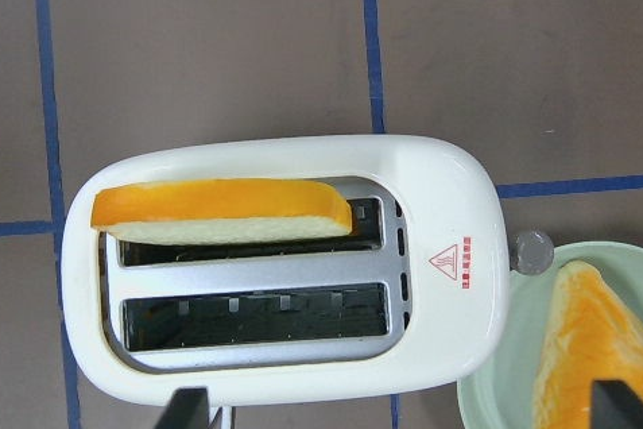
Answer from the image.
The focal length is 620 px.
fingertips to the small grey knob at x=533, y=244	18.5 centimeters
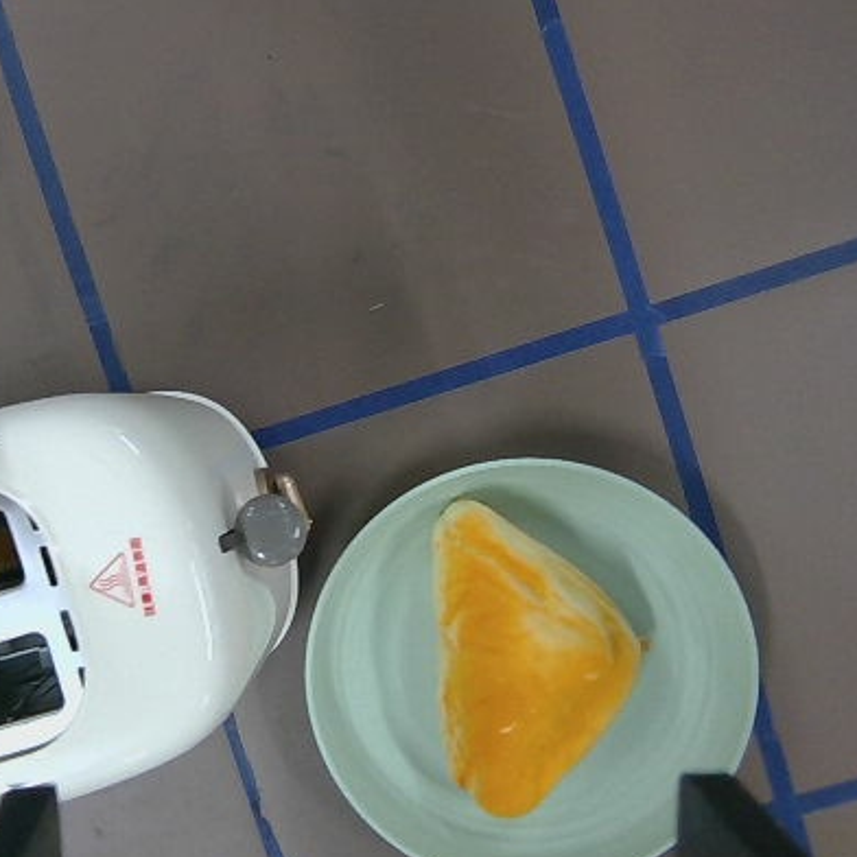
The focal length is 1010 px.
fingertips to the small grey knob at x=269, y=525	18.2 centimeters
